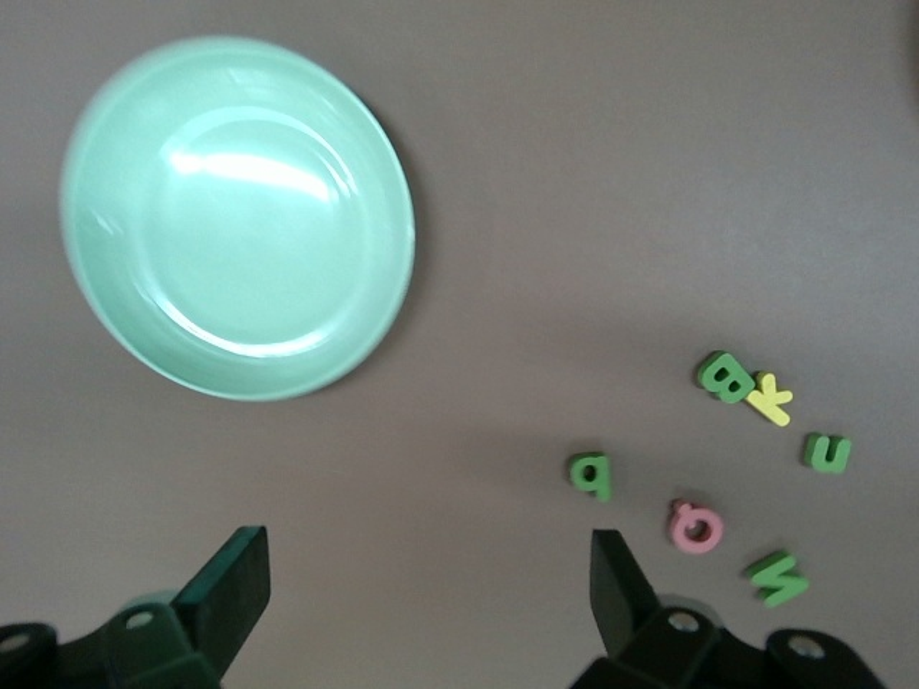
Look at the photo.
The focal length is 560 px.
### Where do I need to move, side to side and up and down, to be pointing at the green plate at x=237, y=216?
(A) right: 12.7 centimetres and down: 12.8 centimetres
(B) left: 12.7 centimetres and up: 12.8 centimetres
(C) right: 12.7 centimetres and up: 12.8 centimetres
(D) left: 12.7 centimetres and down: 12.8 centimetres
(B) left: 12.7 centimetres and up: 12.8 centimetres

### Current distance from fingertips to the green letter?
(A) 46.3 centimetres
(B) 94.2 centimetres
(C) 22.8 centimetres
(C) 22.8 centimetres

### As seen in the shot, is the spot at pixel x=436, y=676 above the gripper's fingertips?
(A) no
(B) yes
(A) no

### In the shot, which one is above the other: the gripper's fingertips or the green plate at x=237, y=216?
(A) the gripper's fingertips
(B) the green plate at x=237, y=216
(B) the green plate at x=237, y=216

